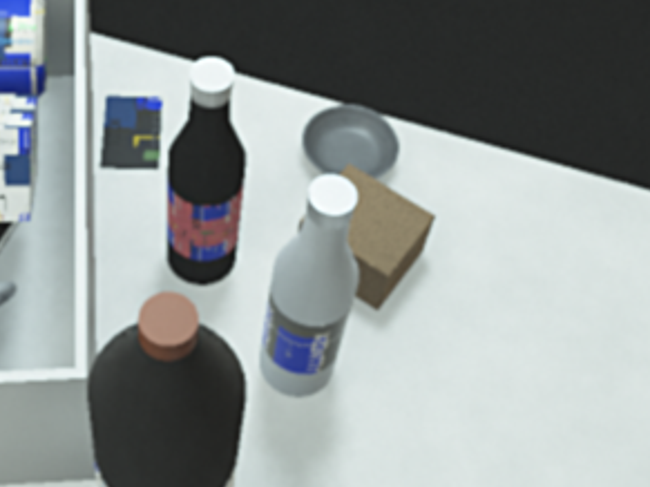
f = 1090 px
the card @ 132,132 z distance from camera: 0.985 m
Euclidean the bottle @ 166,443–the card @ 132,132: 0.469 m
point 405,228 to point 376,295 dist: 0.059 m
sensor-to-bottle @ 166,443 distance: 0.573 m
